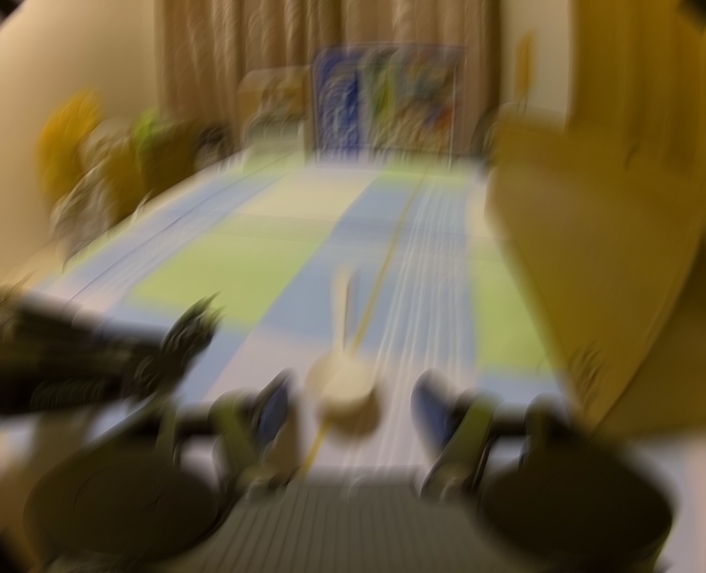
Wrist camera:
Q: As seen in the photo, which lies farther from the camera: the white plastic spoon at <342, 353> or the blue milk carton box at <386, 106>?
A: The blue milk carton box
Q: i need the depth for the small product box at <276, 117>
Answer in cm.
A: Approximately 56.9 cm
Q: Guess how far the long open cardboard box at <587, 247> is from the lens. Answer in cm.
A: Approximately 14.2 cm
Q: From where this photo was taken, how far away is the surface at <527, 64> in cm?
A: Approximately 71.4 cm
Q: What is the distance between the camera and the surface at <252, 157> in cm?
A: Approximately 61.2 cm
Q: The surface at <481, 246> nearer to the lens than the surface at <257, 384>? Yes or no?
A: No
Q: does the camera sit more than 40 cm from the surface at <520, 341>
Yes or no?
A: No
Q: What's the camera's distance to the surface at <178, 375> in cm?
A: Approximately 17.4 cm
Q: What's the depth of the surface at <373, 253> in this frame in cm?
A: Approximately 30.0 cm
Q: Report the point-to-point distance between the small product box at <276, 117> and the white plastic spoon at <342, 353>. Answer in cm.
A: Approximately 57.5 cm
